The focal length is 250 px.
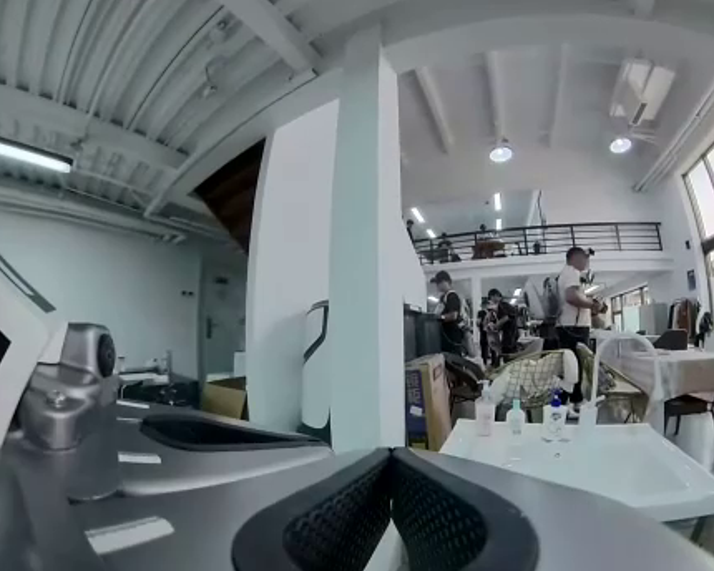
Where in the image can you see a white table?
[608,470]

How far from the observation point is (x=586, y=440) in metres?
0.518

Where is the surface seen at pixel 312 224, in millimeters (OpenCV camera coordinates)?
(-362, -499, 2080)

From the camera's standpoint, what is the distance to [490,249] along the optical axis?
6.425 m

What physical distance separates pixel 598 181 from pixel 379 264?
7688mm

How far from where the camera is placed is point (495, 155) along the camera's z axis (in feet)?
17.206

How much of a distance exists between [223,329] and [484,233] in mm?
6749

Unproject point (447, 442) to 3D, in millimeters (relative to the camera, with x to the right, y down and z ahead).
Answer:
(292, 514, 688)

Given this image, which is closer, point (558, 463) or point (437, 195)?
point (558, 463)

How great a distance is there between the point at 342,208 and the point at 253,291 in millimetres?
944

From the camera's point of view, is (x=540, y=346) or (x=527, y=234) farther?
(x=527, y=234)

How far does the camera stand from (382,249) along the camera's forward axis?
0.968 m

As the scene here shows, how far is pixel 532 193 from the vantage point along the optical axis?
591.0cm

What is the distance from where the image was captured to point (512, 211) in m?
6.244

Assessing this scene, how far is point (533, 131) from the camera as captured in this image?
204.02 inches

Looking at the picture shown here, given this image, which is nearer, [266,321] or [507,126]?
[266,321]

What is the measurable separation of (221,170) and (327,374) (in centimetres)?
244.5

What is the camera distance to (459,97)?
200.05 inches
